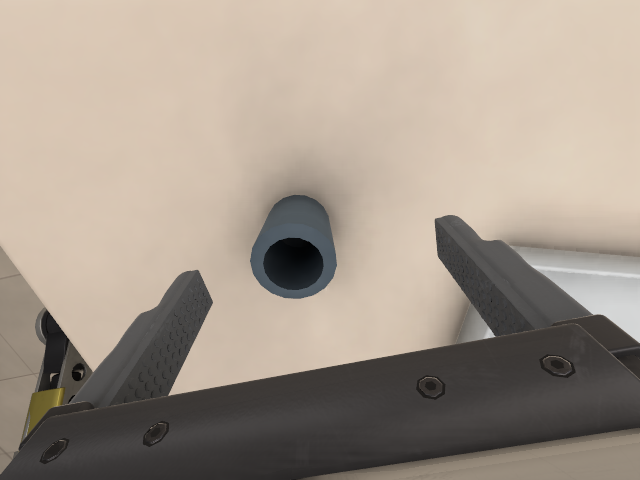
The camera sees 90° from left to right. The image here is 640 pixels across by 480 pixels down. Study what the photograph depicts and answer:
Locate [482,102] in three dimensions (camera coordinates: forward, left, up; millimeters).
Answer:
(212, -107, 90)

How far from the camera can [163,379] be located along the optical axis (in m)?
0.11

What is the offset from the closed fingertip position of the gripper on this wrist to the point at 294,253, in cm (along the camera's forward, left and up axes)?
(9.0, 1.8, 0.1)

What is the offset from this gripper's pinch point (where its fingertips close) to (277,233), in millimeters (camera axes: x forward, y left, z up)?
(30, 23, 14)

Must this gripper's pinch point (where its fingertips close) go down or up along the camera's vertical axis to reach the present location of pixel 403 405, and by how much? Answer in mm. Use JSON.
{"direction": "down", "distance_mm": 17}

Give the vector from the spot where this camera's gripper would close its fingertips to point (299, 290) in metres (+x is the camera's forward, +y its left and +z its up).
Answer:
(0.046, 0.011, -0.020)

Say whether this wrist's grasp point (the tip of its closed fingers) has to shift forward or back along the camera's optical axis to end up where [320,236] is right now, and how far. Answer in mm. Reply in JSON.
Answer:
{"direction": "forward", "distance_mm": 32}

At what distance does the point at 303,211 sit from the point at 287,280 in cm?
4.5

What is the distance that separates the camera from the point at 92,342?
294 mm

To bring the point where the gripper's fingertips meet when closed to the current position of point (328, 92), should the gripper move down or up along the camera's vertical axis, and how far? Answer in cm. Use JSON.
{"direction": "up", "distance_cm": 10.6}

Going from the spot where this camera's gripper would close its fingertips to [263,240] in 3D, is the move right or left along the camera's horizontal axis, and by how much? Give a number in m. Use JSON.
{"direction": "left", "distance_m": 0.031}

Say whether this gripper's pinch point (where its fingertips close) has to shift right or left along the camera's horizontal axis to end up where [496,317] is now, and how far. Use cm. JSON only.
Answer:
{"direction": "right", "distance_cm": 5.5}

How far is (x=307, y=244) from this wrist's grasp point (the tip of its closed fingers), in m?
0.10

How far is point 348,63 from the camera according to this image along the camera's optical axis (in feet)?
0.66

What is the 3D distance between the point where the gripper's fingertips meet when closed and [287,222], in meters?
0.04

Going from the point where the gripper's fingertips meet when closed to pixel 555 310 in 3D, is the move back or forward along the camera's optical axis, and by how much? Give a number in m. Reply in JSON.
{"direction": "back", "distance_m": 0.073}

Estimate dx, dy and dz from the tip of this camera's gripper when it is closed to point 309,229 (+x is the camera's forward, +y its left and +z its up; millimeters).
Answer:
(30, 5, 17)

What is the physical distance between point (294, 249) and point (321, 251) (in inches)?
2.52

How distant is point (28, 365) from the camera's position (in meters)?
1.35

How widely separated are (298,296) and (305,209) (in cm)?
5.6
